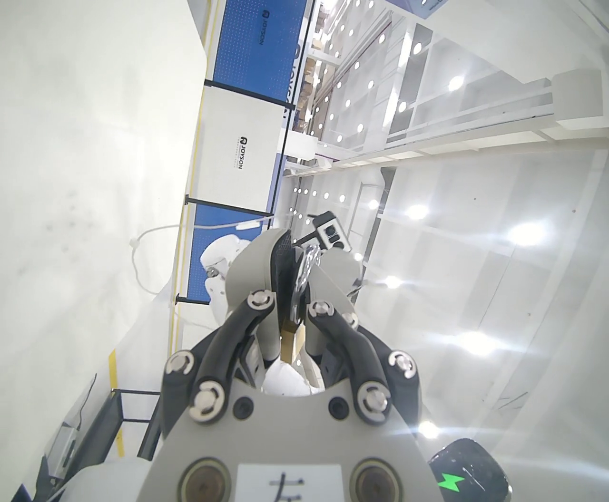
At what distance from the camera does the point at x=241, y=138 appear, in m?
2.77 meters from the camera.

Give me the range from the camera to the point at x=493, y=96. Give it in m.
It's roughly 4.00 meters from the lens.

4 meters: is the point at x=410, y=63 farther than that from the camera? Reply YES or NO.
YES.

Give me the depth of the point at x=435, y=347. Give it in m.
It's 5.37 meters away.

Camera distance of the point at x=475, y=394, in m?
Around 4.44 meters.

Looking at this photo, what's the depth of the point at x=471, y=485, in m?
The depth is 0.46 meters.

